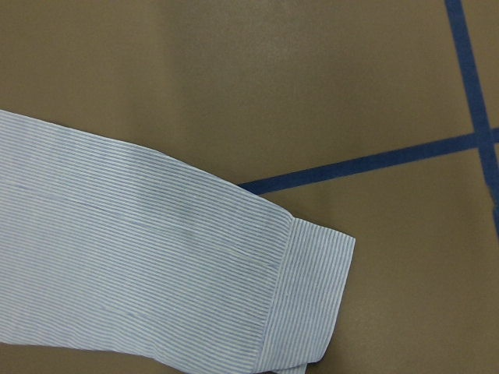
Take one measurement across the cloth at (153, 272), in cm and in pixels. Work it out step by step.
True span ≈ 13.6 cm
Opposite edges: (133, 353), (181, 162)
Apparent span = √((181 − 133)² + (353 − 162)²) = 197 px
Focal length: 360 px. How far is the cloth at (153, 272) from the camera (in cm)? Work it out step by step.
Distance = focal length × true span / apparent span = 360 × 13.6 / 197 = 24.9 cm
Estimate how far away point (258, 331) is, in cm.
23.6
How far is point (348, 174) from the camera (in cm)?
23.9
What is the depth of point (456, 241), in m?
0.231
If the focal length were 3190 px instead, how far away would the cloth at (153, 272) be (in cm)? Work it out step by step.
Distance = focal length × true span / apparent span = 3190 × 13.6 / 197 = 220.2 cm
